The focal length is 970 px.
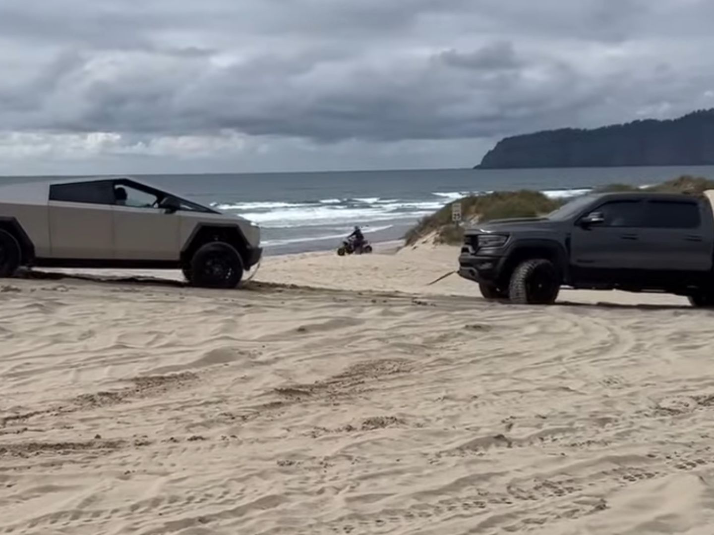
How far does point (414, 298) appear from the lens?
46.1ft

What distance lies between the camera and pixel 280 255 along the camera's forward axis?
3485 cm

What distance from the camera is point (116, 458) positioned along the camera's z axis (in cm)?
579

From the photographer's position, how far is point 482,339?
983cm

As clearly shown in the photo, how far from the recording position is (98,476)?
17.8 ft

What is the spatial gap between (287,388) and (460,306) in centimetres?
521

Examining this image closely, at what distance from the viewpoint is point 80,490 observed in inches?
206

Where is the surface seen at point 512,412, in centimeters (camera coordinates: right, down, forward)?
(112, 105, 700)

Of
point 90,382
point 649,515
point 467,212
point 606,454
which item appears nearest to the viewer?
point 649,515

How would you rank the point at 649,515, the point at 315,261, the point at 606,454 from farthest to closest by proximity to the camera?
the point at 315,261, the point at 606,454, the point at 649,515

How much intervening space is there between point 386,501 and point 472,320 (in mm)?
5891

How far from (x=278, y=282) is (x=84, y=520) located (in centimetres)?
1545

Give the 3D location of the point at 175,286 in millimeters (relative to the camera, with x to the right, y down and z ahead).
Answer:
(-2641, 270, 14205)

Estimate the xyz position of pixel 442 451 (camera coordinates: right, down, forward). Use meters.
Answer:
(0.53, 1.14, 6.04)

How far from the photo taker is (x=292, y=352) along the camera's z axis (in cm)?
901

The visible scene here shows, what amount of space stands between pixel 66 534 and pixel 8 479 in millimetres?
948

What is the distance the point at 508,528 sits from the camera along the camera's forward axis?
4.81 m

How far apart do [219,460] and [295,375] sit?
2426 millimetres

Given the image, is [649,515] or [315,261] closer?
[649,515]

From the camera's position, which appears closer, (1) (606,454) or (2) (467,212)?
(1) (606,454)

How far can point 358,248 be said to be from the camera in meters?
31.4

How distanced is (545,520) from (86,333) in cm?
585

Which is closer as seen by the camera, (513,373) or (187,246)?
(513,373)
